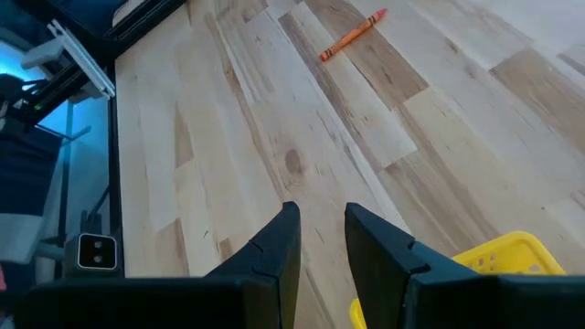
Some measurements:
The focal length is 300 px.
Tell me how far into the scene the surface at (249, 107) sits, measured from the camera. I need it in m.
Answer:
That's 0.376 metres.
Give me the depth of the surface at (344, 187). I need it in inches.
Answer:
Approximately 11.0 inches.
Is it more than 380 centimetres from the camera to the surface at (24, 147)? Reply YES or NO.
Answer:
NO
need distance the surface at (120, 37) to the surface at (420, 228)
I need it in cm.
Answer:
Estimated: 64.1 centimetres.
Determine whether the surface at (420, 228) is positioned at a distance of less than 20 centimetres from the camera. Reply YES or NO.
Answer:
NO
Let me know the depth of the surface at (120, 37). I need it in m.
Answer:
Approximately 0.579 metres.
